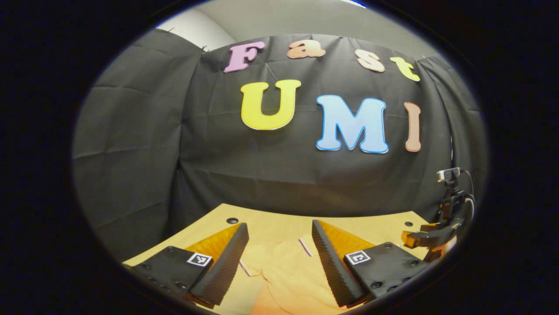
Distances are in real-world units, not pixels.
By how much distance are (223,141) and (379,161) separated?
59.3 centimetres

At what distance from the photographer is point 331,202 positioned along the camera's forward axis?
1.539ft

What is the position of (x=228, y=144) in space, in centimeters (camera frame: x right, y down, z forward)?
(-19.5, -7.2, 50.8)

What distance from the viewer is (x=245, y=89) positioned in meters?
0.47

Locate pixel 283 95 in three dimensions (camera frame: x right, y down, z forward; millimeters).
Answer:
(15, -264, 446)

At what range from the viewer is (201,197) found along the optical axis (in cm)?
56.0

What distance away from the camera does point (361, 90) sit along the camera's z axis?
395mm

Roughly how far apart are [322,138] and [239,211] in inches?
15.49

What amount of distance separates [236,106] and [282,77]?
21.8 centimetres

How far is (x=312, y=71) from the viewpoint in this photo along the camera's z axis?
1.379 ft

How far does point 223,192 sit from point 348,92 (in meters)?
0.66

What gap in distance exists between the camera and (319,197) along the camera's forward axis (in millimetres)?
477

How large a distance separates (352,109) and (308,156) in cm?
25.0

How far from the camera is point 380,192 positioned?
0.43 meters

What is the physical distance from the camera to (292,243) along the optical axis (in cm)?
28.0

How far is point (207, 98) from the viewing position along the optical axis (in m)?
0.51

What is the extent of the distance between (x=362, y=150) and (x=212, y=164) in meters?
0.57

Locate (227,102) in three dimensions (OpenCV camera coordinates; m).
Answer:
(-0.211, -0.272, 0.494)
